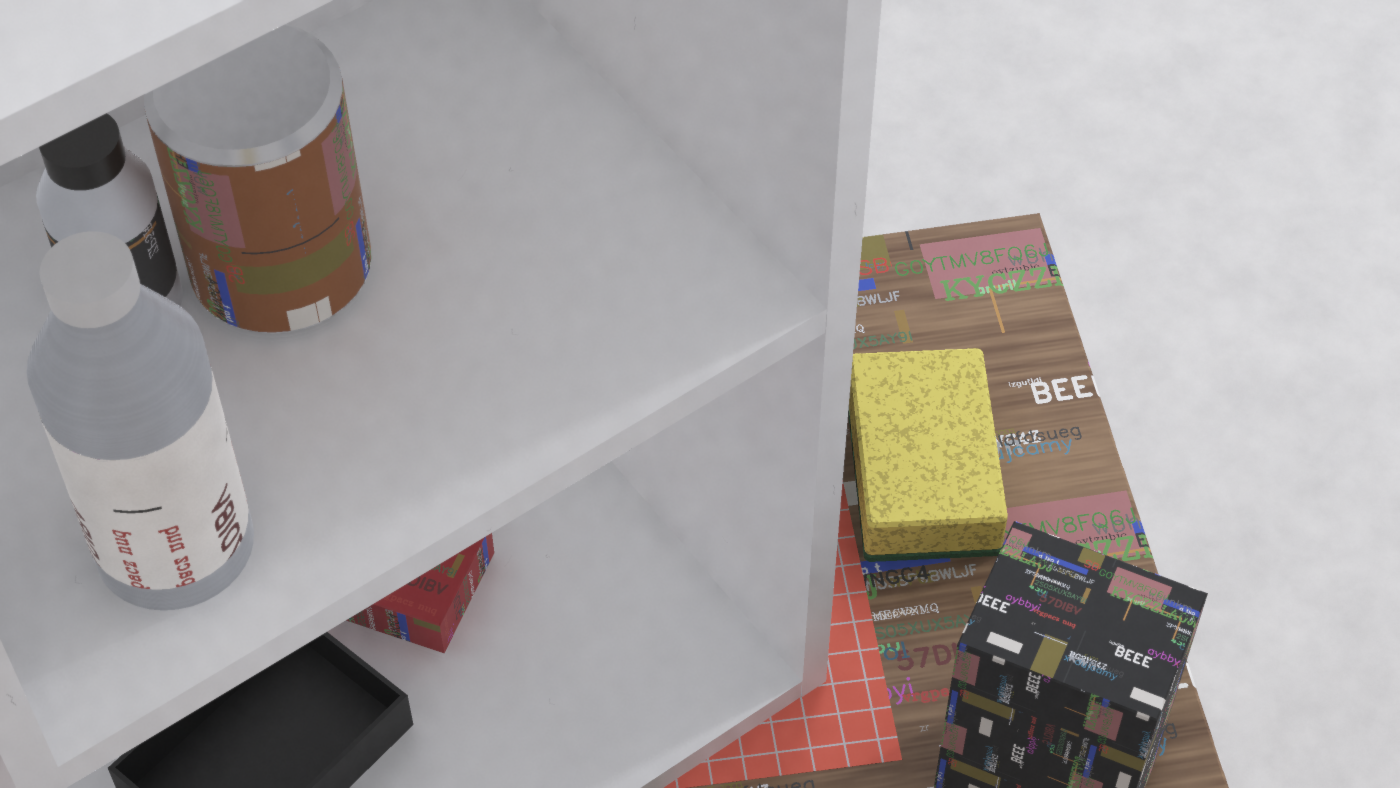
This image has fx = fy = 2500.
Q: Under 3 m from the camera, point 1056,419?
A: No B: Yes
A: B
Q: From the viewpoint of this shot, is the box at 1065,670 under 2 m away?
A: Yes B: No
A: A
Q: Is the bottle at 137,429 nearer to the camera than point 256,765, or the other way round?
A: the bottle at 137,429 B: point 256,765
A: A
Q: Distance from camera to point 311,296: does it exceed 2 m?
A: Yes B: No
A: B
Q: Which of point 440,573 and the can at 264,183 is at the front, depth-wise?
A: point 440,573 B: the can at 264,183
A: B
